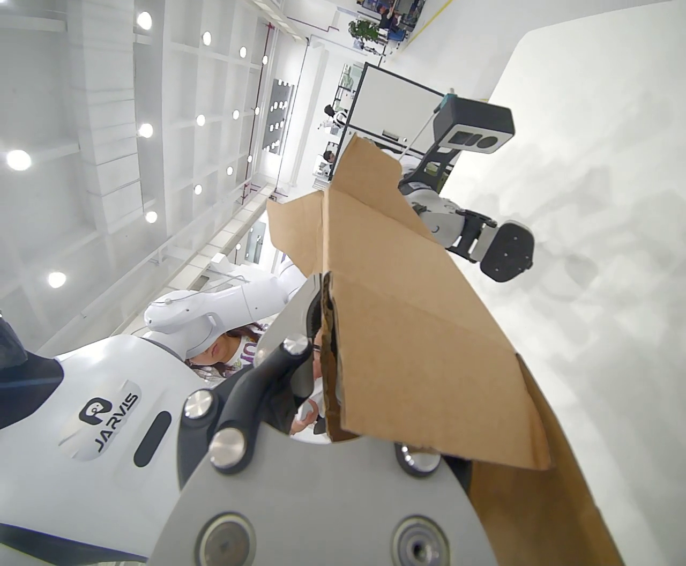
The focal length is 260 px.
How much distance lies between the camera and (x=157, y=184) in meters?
4.332

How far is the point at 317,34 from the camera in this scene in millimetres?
4673

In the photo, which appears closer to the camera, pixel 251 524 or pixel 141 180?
pixel 251 524

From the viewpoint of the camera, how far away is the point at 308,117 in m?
5.320

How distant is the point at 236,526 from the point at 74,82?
4.986 meters

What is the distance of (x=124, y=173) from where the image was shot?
12.864ft

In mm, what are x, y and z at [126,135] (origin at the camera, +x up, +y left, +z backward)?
(2057, 3303, -3756)

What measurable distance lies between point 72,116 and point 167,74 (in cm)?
152.2

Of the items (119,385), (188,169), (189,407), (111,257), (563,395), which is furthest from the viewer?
(188,169)

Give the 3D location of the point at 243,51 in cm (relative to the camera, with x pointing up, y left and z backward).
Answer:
(432.7, 189.8, -485.1)

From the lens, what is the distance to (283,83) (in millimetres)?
5393

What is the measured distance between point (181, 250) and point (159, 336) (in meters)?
5.506

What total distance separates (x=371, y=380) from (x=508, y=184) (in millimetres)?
422

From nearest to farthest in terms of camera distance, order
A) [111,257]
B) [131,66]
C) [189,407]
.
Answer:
[189,407] → [131,66] → [111,257]

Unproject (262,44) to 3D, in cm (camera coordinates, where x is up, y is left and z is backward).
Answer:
(489.6, 164.6, -531.9)

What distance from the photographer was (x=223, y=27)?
424.0 cm

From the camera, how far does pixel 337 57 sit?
4726mm

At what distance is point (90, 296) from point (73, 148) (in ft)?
7.255

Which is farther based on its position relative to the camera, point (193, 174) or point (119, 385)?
point (193, 174)

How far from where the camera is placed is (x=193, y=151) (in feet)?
15.748

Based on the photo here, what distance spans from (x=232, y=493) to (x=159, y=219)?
223.45 inches

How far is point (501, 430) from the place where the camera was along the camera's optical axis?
0.069 meters

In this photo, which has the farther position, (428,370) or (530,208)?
(530,208)
